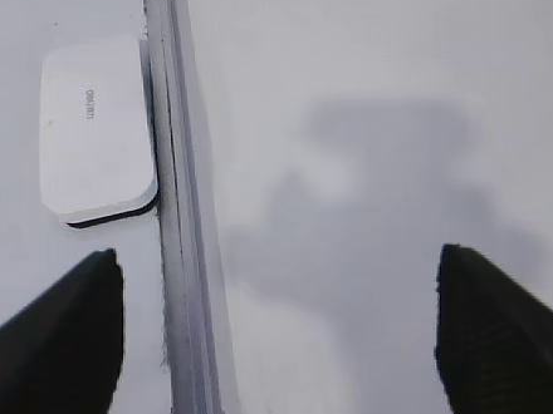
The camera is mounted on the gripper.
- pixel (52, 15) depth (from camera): 456 millimeters
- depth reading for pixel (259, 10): 446 millimeters
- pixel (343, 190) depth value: 362 millimeters
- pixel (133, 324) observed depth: 317 millimeters
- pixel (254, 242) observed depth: 348 millimeters
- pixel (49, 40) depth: 442 millimeters
